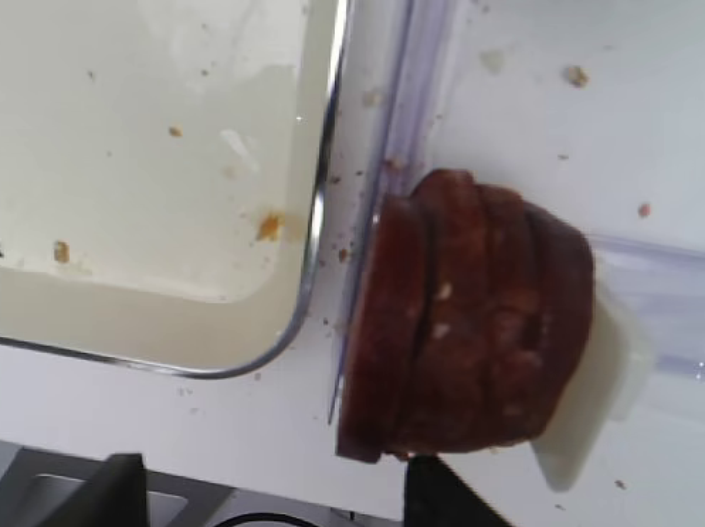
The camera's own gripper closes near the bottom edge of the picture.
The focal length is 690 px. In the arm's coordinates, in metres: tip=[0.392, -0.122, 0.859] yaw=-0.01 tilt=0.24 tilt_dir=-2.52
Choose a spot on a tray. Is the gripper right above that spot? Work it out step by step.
Tray: pixel (90, 180)
Where the gripper would land: (337, 280)
Gap right in the picture: about -0.068 m
Gap up in the picture: about 0.026 m
Picture right, in the arm's axes = (cos(yaw), sin(yaw)) = (cos(-0.01), sin(-0.01)) = (1.000, -0.010)
Picture up, in the arm's axes = (-sin(yaw), cos(yaw)) = (0.010, 1.000)
Move = gap right * picture right + gap up * picture up = -0.068 * (1.000, -0.010) + 0.026 * (0.010, 1.000) = (-0.068, 0.027) m
Target = tip + move = (0.392, -0.122) + (-0.068, 0.027) = (0.324, -0.095) m
Distance to move = sqrt((-0.068)^2 + 0.027^2) = 0.073 m
Lined up (within 0.02 m)? 0.073 >= 0.02, so no
